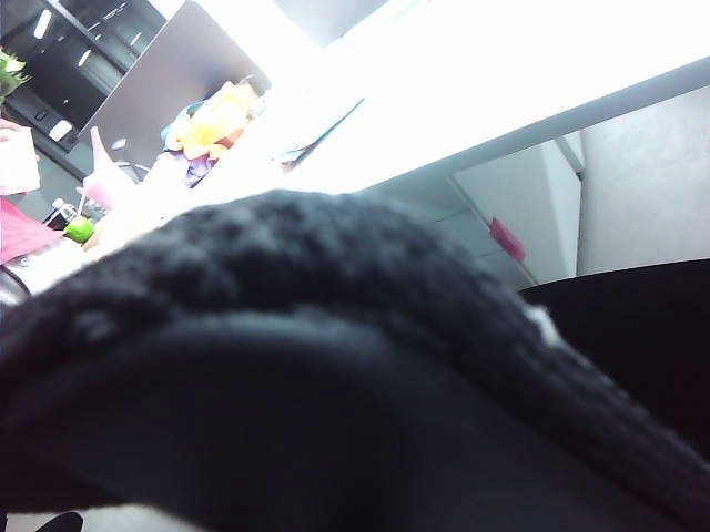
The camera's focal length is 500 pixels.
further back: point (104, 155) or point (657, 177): point (104, 155)
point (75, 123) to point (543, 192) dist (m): 5.33
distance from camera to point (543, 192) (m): 1.22
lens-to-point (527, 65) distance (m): 0.54
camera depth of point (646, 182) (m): 1.30
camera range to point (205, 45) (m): 1.49
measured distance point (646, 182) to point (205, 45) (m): 1.28
